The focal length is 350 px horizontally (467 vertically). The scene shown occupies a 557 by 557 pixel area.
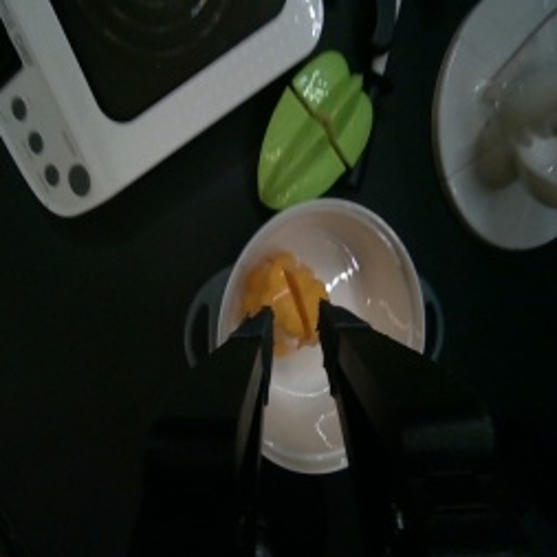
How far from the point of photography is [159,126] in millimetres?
178

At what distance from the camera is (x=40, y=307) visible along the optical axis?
0.208 meters

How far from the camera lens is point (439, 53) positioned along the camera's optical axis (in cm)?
22.8

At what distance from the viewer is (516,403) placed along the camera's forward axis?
260 millimetres

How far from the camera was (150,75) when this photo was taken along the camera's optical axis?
0.575 ft

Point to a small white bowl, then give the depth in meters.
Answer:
[368,260], 0.196 meters

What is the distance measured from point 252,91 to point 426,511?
16.4 centimetres

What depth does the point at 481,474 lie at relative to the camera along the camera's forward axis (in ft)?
0.233

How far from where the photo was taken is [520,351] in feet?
0.836

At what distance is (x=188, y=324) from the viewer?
219 mm

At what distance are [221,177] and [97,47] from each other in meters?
0.081

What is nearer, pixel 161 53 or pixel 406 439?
pixel 406 439

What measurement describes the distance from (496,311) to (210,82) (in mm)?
226

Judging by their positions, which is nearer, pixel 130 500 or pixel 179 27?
pixel 179 27

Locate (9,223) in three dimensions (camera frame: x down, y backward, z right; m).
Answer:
(-0.024, -0.202, -0.159)

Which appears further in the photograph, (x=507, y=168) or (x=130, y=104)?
(x=507, y=168)

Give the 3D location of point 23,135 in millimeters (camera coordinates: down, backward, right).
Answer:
(-55, -175, -131)

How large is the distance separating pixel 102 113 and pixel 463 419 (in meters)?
0.184

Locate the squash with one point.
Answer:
(282, 291)
